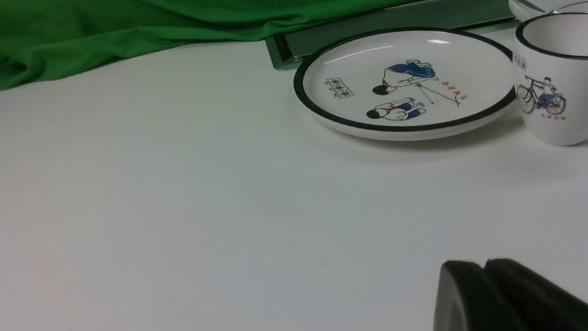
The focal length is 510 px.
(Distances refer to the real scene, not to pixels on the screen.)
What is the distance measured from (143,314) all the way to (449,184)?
0.214m

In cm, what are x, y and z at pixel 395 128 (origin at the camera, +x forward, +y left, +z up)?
(36.8, -7.3, 2.7)

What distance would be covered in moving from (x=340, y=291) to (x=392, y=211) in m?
0.074

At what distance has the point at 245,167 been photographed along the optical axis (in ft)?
1.285

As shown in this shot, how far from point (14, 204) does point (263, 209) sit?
19.6 cm

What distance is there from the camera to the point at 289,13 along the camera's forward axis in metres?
0.589

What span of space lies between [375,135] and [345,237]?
89 mm

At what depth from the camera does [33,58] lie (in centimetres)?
54.9

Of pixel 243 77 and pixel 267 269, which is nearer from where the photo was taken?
pixel 267 269

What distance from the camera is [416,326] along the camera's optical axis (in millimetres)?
263

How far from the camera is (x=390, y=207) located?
0.337 meters

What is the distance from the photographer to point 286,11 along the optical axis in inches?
23.23

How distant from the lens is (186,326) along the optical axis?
27.8 centimetres

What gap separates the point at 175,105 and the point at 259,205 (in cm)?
18.1

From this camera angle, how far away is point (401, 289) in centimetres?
28.3

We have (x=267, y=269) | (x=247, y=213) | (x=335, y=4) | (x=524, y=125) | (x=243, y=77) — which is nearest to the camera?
(x=267, y=269)

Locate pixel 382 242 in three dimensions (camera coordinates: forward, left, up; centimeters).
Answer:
(31.3, -5.4, -4.7)

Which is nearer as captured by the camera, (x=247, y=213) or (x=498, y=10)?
(x=247, y=213)

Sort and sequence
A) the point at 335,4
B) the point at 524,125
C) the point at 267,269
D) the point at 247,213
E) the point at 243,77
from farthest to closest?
the point at 335,4 > the point at 243,77 > the point at 524,125 > the point at 247,213 > the point at 267,269

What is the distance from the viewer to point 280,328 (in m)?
0.270

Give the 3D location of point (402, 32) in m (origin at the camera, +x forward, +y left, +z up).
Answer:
(0.500, -0.105, 0.129)

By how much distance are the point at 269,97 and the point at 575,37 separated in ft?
0.815

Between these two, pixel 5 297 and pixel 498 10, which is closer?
pixel 5 297
